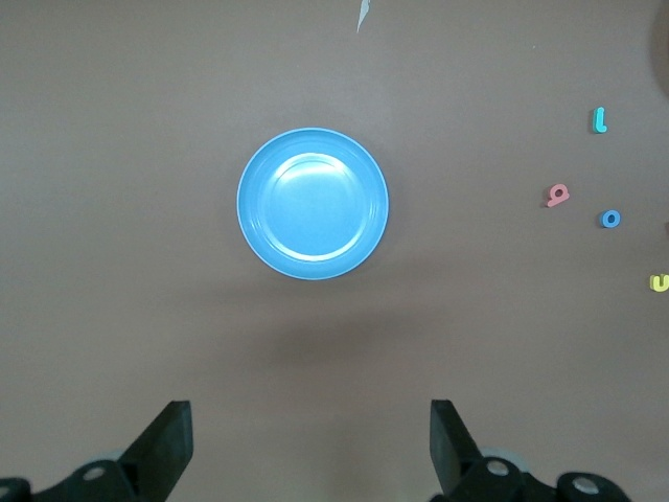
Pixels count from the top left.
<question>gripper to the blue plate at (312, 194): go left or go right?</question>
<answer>left</answer>
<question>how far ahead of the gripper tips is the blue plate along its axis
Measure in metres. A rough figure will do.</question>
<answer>0.39</answer>
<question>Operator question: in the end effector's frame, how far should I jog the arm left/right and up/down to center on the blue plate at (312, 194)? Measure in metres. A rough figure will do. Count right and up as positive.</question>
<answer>(-0.02, 0.11)</answer>
